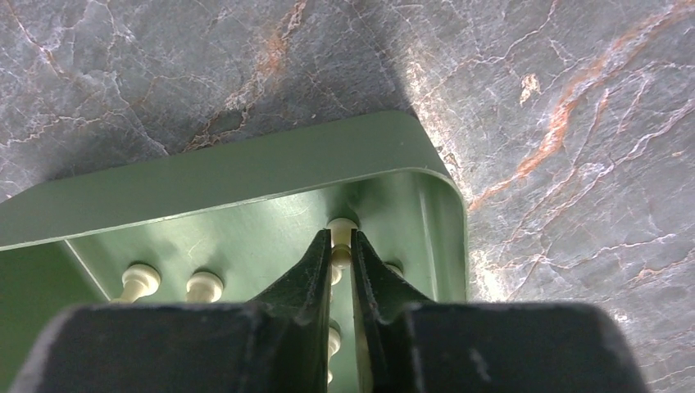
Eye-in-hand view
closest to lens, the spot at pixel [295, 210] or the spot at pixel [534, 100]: The spot at pixel [534, 100].
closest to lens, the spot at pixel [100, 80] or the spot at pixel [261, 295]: The spot at pixel [261, 295].
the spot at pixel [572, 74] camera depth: 13 centimeters.
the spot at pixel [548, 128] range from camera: 14 centimeters.
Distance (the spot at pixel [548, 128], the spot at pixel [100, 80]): 18 centimeters.
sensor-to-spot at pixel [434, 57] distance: 13 centimeters.
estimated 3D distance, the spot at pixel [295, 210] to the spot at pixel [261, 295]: 8 centimeters.
